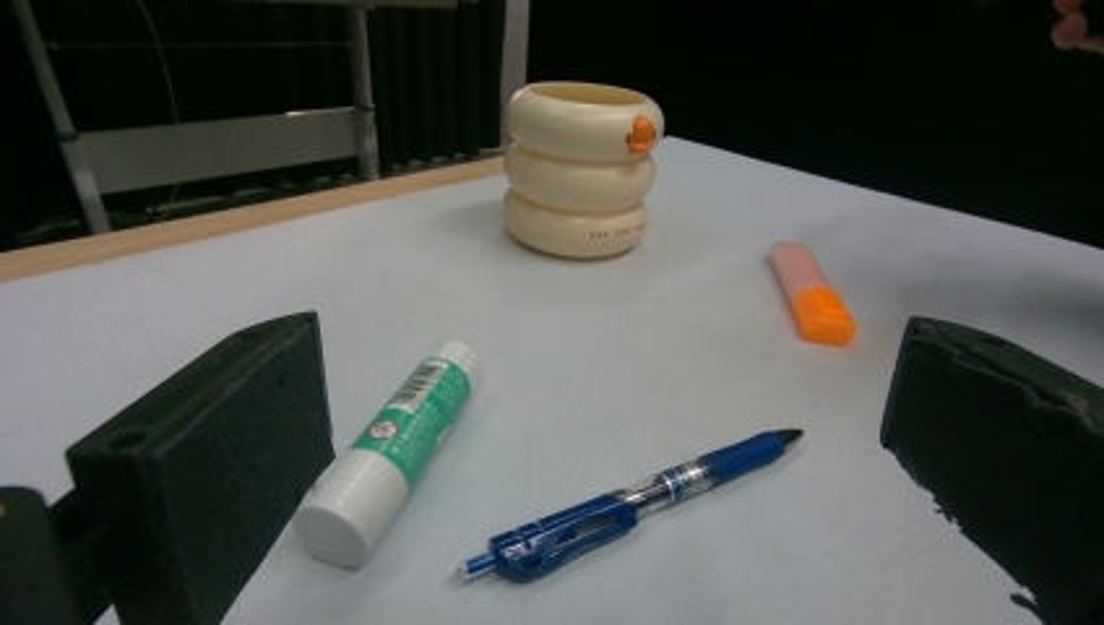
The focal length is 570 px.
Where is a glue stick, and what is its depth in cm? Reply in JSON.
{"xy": [358, 496], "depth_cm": 16.9}
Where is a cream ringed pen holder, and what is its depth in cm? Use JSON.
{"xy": [584, 126], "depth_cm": 33.0}
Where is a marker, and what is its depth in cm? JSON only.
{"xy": [821, 316], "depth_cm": 30.8}
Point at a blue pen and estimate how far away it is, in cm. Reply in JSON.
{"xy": [529, 550], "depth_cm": 17.5}
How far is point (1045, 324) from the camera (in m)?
0.351
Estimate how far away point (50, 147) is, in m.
1.472
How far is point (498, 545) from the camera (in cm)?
17.4
